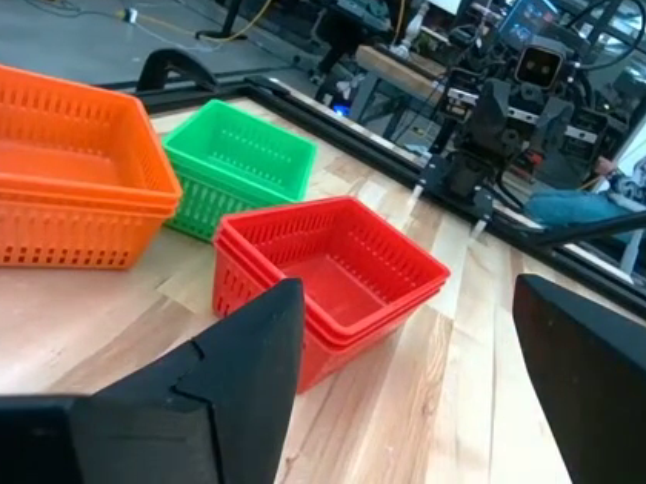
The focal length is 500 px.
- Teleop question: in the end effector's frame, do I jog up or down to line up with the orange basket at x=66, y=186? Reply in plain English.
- For pointing at the orange basket at x=66, y=186, the required vertical shift in the tool frame is down.
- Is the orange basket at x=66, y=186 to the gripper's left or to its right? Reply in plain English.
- Compared with the jaws, the orange basket at x=66, y=186 is off to the left.
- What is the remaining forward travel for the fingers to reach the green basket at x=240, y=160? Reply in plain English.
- The forward distance from the fingertips along the tool axis to the green basket at x=240, y=160 is 40.7 centimeters.
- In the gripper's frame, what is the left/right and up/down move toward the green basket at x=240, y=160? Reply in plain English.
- In the gripper's frame, pointing the fingers straight at the green basket at x=240, y=160 calls for a shift of 13.9 centimeters left and 7.0 centimeters down.
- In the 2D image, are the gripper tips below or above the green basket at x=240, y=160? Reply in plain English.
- The gripper tips appear below the green basket at x=240, y=160 in the 2D image.
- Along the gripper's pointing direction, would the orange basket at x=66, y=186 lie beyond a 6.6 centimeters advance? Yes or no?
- yes
